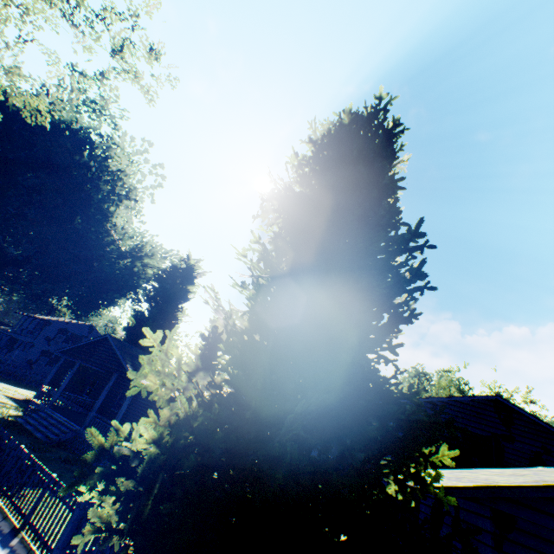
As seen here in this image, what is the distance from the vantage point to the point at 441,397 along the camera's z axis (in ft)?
51.7

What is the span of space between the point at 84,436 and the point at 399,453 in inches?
757

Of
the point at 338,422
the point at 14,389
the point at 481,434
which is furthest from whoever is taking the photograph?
the point at 14,389

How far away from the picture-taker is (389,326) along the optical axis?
280 inches

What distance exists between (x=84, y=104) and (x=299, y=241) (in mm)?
34239

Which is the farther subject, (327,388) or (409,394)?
(409,394)

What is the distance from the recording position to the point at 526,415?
589 inches

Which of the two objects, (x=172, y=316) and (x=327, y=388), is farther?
(x=172, y=316)

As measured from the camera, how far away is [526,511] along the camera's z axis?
6113 millimetres

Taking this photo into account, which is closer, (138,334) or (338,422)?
(338,422)

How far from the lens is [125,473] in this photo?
14.8 ft

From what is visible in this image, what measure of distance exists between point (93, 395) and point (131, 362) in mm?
11425

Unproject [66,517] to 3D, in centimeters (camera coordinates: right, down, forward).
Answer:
(-538, 613, 707)

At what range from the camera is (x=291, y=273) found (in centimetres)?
543

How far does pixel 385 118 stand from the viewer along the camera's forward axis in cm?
916

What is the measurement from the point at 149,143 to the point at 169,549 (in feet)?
123

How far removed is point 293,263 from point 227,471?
4.39 metres

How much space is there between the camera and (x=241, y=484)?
4.06 m

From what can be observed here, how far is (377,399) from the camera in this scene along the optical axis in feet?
15.4

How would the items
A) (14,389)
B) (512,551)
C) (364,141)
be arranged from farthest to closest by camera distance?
(14,389)
(364,141)
(512,551)

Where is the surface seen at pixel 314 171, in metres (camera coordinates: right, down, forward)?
(1.31, -3.67, 9.67)

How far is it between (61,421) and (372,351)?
2111 cm

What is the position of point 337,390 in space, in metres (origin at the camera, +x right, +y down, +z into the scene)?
(1.16, 2.20, 5.34)
